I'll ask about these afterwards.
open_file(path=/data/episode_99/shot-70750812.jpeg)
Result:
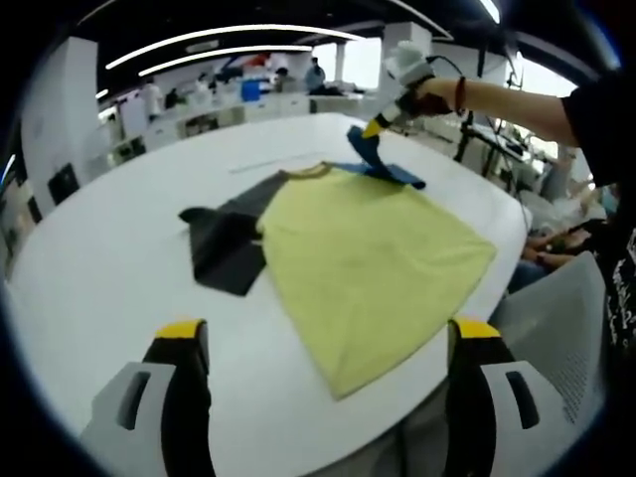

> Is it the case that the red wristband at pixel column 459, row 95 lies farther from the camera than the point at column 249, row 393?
yes
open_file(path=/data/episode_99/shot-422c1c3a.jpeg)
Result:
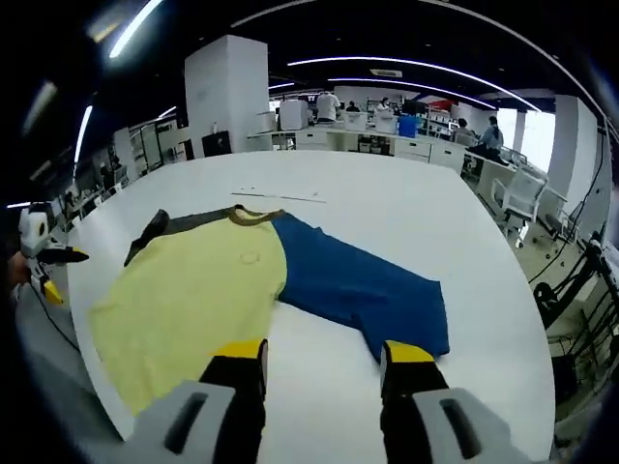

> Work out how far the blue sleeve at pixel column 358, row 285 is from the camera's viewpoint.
25.4 cm from the camera.
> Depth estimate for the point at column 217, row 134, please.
The point at column 217, row 134 sits about 220.0 cm away.
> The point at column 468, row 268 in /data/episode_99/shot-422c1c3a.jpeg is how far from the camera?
I'd estimate 27.1 cm.
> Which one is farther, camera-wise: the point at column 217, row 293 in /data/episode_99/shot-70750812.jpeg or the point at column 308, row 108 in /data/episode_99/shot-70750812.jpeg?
The point at column 308, row 108 in /data/episode_99/shot-70750812.jpeg is the more distant one.
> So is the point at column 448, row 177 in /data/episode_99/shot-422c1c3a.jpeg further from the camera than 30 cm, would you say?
yes
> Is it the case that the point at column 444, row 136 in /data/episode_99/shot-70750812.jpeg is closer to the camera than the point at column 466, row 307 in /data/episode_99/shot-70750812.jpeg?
no
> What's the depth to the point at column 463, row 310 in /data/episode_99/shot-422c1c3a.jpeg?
The point at column 463, row 310 in /data/episode_99/shot-422c1c3a.jpeg sits about 21.0 cm away.
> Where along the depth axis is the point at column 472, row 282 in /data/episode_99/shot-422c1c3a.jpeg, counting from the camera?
Close to 24.5 cm.
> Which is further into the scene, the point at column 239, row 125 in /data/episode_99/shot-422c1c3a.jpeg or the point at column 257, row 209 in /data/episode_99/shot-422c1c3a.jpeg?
That would be the point at column 239, row 125 in /data/episode_99/shot-422c1c3a.jpeg.
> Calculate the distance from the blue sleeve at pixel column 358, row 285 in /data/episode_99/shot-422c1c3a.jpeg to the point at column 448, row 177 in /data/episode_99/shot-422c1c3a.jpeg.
Roughly 70.3 cm in a straight line.
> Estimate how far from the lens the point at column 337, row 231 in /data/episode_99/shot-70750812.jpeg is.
Looks like 32.7 cm.
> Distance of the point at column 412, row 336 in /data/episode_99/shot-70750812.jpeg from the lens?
20.0 cm from the camera.
